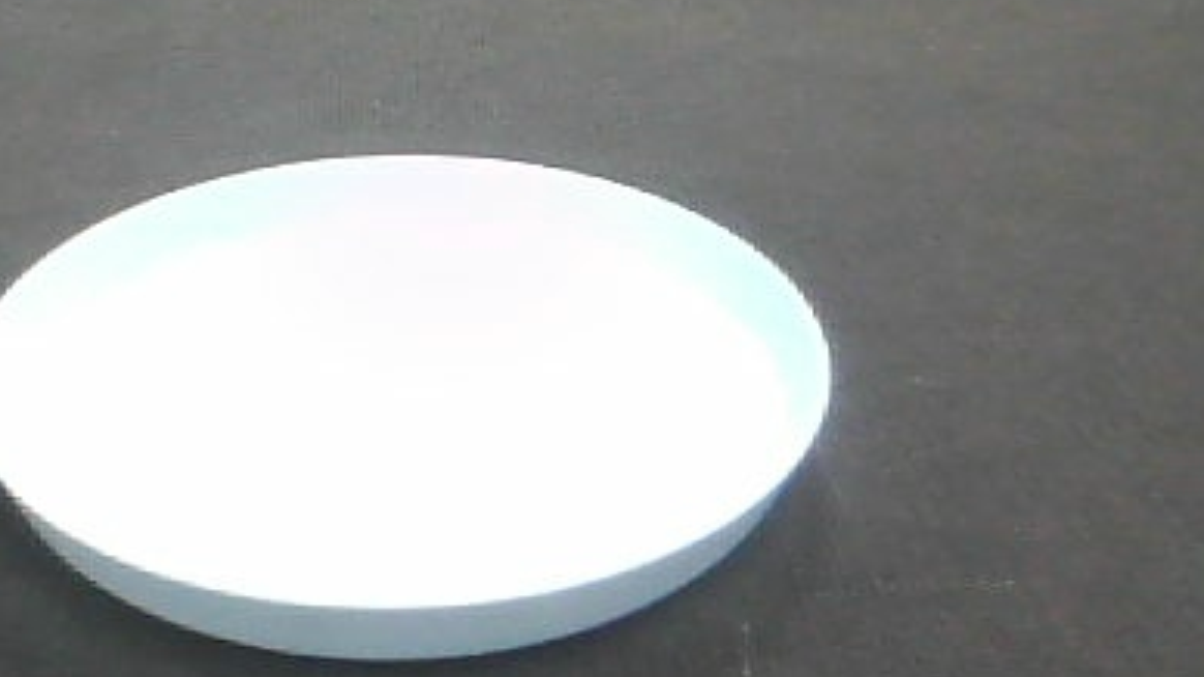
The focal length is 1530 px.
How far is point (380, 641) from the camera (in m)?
0.256
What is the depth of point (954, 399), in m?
0.347
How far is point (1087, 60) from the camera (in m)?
0.556
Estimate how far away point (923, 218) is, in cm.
43.3
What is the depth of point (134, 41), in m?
0.583
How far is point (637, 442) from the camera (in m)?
0.324
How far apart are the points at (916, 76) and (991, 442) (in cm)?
23.3
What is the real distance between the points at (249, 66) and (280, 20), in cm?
5.7
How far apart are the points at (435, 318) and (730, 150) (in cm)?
14.7
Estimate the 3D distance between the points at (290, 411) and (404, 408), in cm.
2.5
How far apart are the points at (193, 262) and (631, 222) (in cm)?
11.4
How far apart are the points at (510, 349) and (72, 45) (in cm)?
28.6
